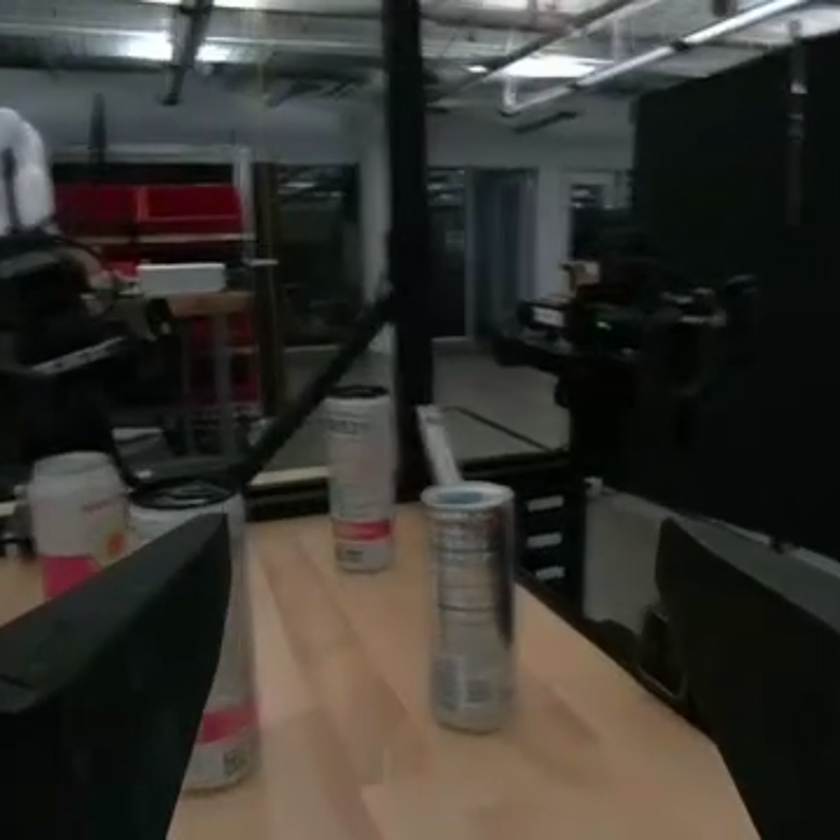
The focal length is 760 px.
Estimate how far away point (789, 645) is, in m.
0.079
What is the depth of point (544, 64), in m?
4.469
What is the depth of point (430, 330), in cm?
83.8
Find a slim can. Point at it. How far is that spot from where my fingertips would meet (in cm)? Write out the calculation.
Where the fingertips would meet: pixel (464, 559), depth ~ 11.0 cm
Slim can: pixel (360, 409), depth ~ 63.7 cm
Ahead = object depth - fingertip depth = 63.7 - 11.0 = 52.7 cm
Right of the fingertips ~ -3.9 cm
Down from the fingertips ~ -3.4 cm
Total distance = sqrt(ahead**2 + right**2 + down**2) = sqrt(52.7**2 + (-3.9)**2 + (-3.4)**2) = 53.0 cm
